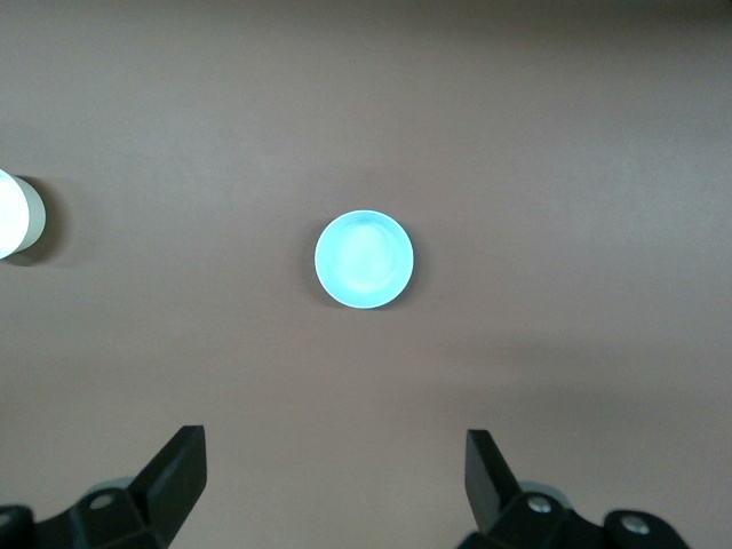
i need the depth for the surface at (46, 334)
(Unit: centimeters) 59.6 centimeters
How far does the camera sit from the surface at (320, 262)? (Unit: centimeters) 55.4 centimeters
I'd like the distance from the camera to the surface at (345, 363). (Unit: centimeters) 59.5 centimeters
How far away does the surface at (690, 469) sit from the point where this was shot? (Unit: centimeters) 60.2 centimeters
